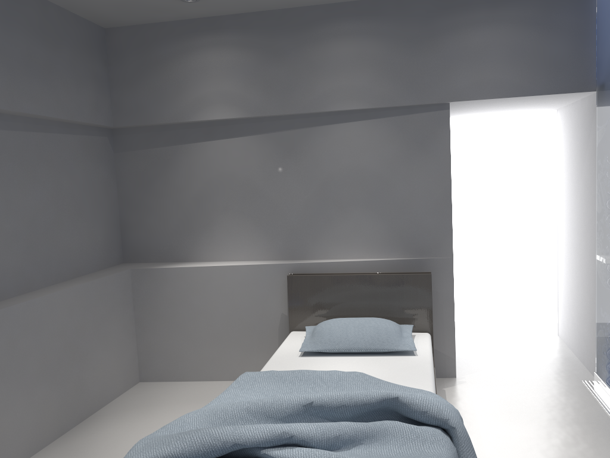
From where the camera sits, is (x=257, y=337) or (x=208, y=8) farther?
(x=257, y=337)

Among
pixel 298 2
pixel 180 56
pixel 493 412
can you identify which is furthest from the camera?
pixel 180 56

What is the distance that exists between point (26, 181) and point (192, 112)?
1275mm

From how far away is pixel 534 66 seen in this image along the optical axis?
3569 mm

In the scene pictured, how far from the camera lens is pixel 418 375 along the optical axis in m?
2.88

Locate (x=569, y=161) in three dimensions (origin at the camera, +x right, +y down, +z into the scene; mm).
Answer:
(2122, -542, 4233)

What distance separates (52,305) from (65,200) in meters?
0.80

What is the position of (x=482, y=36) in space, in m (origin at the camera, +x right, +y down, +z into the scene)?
(1.21, -1.31, 3.60)

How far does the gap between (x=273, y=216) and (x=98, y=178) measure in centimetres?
138

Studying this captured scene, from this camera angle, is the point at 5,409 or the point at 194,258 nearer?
the point at 5,409

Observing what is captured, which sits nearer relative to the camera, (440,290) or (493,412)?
(493,412)

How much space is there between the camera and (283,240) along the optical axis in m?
4.07

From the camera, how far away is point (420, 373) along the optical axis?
291 cm

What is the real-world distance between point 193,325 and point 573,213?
10.2 feet

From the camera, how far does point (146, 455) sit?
196 centimetres

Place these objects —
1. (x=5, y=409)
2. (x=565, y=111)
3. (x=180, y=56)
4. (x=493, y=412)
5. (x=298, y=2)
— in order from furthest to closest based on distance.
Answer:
(x=565, y=111) > (x=180, y=56) > (x=298, y=2) > (x=493, y=412) > (x=5, y=409)

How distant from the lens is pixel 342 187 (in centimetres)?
393

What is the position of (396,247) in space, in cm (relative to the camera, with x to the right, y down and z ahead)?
(67, 13, 390)

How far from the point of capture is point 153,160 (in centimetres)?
423

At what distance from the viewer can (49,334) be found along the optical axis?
322cm

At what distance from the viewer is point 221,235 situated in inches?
164

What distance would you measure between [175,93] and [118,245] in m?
1.32

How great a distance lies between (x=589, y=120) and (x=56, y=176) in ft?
12.2
